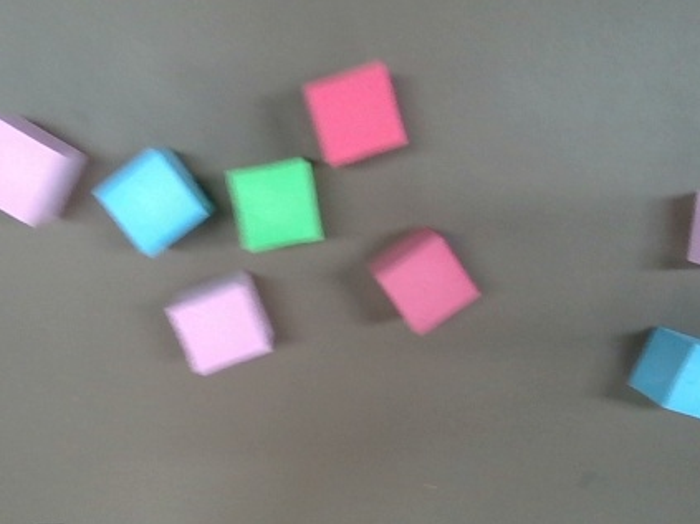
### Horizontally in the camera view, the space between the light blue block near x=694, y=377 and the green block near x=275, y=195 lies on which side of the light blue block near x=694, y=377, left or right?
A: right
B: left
B

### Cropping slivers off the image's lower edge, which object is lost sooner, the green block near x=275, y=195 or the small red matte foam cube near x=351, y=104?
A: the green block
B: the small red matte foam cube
A

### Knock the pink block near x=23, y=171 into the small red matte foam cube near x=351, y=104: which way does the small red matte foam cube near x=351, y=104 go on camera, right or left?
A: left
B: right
B

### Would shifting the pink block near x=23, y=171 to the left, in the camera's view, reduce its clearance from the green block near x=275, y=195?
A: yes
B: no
B

